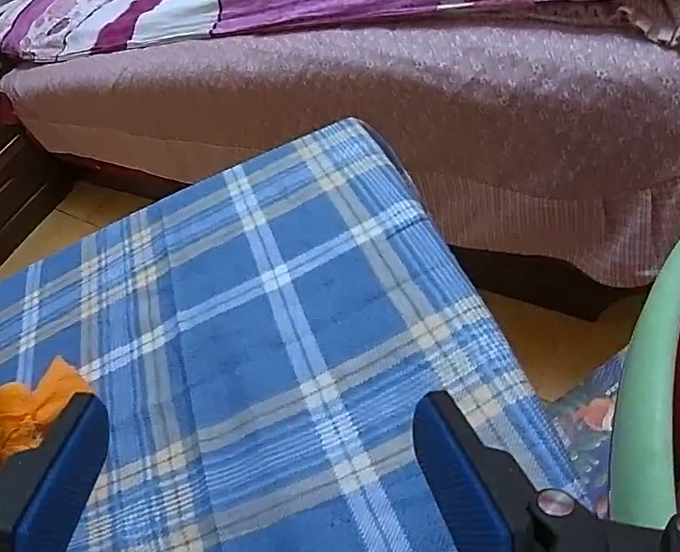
[INFO] the spot at column 284, row 117 depth (m): 0.73
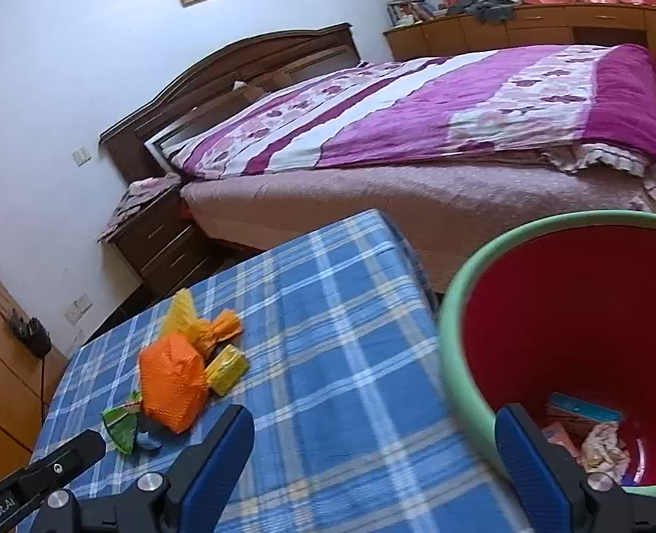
[INFO] the spot at column 362, row 19 depth (m): 2.74
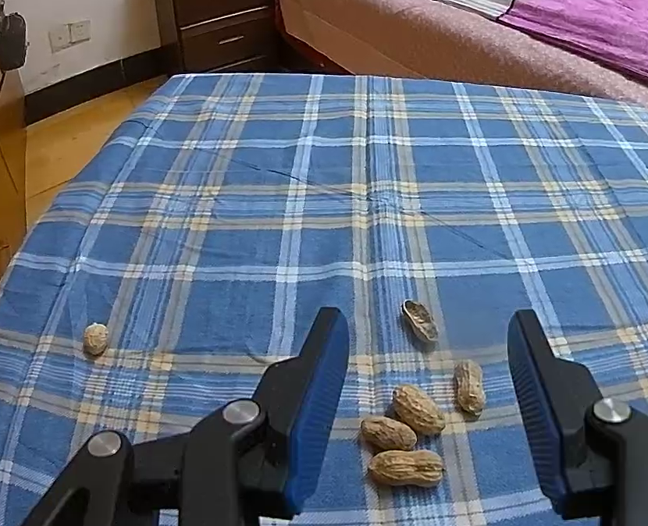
[INFO] the spot at column 490, row 423 depth (m): 0.22
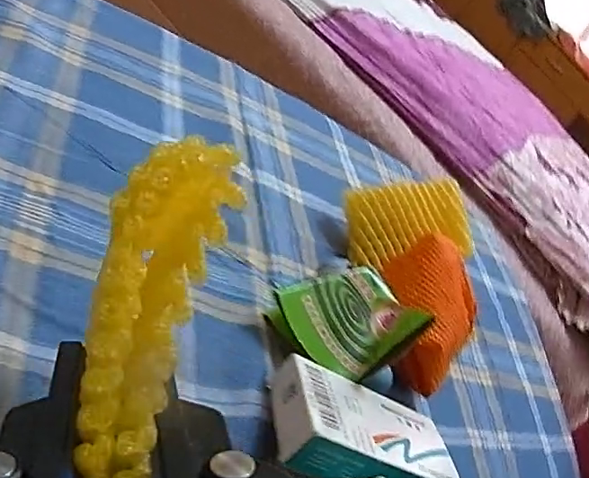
[INFO] the spot at column 476, row 199 depth (m): 0.90
